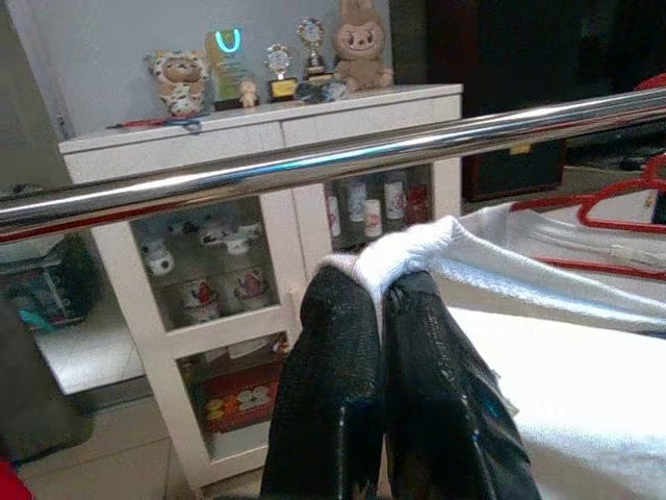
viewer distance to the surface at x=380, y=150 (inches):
9.3
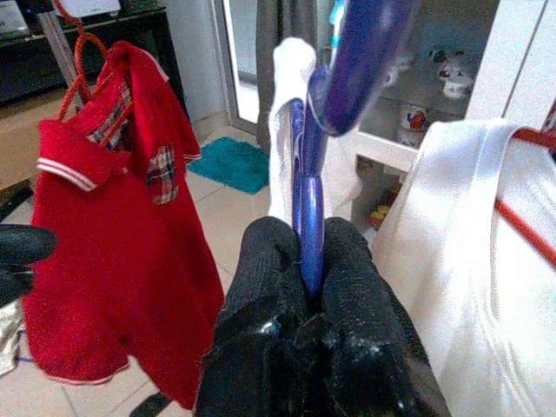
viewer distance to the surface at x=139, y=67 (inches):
18.2
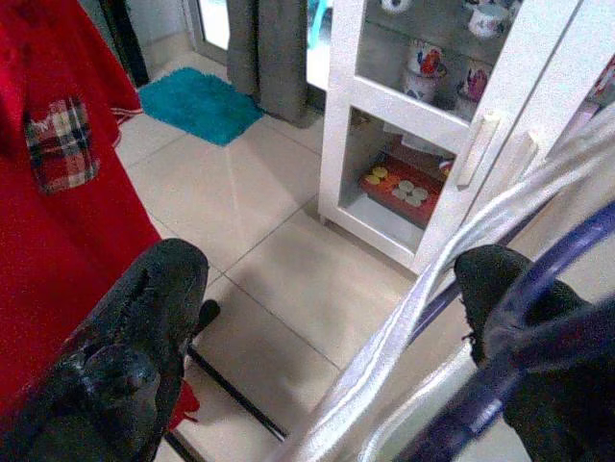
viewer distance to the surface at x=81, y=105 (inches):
14.9
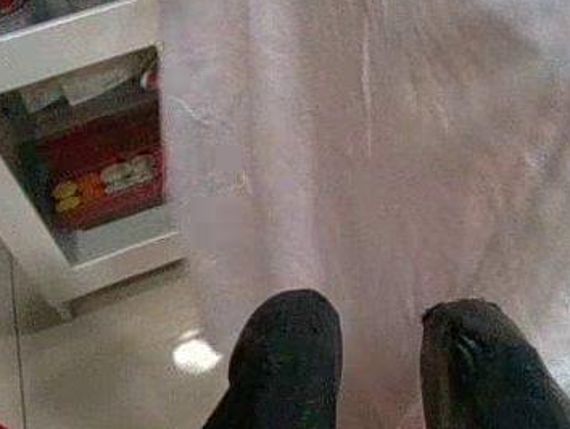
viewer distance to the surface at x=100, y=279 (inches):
39.0
